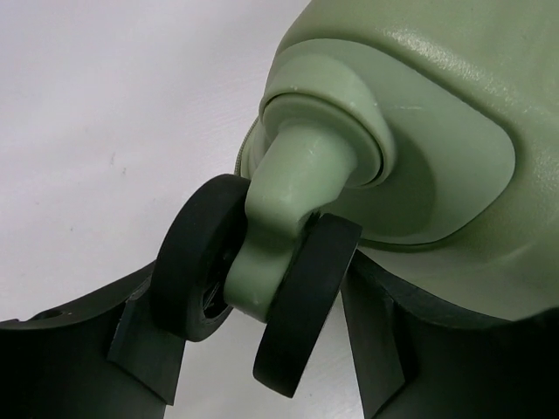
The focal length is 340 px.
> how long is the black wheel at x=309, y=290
Best guess, 5.3 centimetres.
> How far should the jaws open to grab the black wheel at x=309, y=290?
About 1.5 centimetres, judging by the image.
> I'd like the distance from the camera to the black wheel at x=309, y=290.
Looks like 9.3 centimetres.
